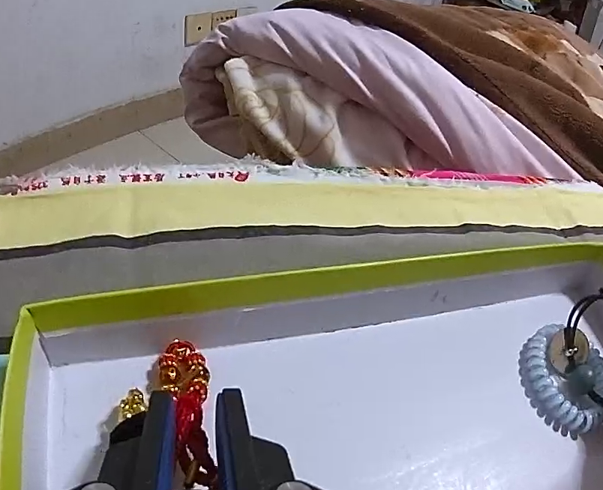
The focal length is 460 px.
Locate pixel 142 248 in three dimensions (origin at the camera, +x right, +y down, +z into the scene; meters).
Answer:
(-0.068, 0.001, 0.191)

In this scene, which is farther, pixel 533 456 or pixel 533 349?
pixel 533 349

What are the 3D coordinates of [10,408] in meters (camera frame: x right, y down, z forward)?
(-0.076, 0.044, 0.100)

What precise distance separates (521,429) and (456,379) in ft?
0.119

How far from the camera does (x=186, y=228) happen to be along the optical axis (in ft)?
0.671

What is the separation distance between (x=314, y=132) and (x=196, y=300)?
0.349 m

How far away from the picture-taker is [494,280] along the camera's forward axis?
0.648 feet

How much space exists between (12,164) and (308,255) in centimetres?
104.3

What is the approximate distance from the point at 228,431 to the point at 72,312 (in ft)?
0.228

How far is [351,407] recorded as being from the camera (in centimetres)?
15.6

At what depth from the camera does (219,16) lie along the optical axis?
118.8 centimetres

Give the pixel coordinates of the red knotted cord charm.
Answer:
[181,369]

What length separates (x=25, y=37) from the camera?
818mm

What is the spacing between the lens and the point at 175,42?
113.6 centimetres

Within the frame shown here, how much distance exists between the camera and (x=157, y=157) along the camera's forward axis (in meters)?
1.132

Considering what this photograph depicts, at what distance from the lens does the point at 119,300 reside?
0.135 metres

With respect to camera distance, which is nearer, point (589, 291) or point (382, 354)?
point (382, 354)
